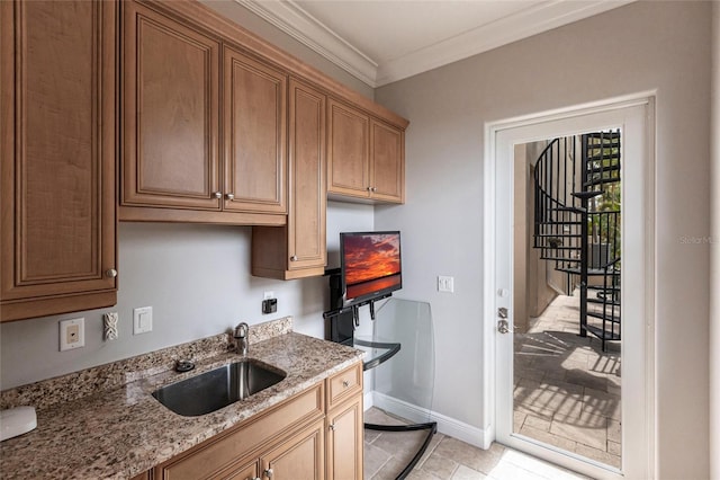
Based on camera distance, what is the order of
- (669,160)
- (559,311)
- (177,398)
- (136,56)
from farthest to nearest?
(559,311) > (669,160) > (177,398) > (136,56)

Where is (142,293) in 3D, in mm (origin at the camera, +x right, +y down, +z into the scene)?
(-996, 244, 1537)

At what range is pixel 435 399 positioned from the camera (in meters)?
2.71

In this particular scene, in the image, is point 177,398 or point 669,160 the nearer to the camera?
point 177,398

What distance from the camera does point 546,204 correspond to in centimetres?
240

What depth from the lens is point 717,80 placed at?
162cm

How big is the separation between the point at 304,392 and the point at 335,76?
7.45 feet

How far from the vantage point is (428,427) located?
264 cm

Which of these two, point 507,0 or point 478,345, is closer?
point 507,0

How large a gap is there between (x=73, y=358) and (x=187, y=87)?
3.90ft

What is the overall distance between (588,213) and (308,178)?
1828 mm

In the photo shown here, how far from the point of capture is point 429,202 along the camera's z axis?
2.72 metres

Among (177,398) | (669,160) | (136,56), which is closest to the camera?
(136,56)

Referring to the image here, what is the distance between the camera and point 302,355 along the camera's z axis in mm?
1793

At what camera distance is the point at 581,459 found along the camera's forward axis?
7.22 ft

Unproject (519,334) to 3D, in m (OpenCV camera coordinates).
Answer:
(1.18, 0.70, 2.49)

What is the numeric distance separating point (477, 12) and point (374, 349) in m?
2.40

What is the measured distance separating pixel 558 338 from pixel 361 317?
4.88ft

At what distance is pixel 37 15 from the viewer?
3.30 ft

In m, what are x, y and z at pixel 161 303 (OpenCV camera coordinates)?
(-0.95, 0.30, 1.61)

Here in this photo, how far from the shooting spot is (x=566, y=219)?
2.32 m

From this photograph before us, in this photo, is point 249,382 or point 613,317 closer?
point 249,382

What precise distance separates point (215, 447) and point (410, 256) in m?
2.00
